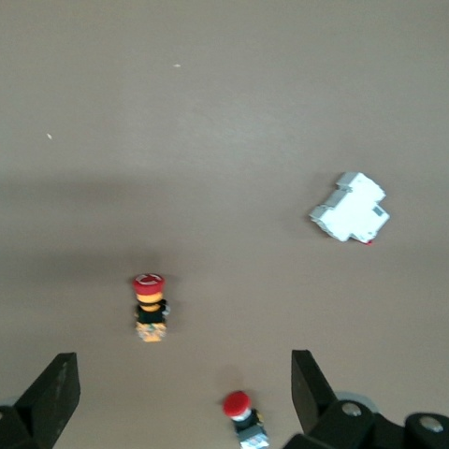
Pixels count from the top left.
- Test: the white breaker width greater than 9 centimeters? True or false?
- False.
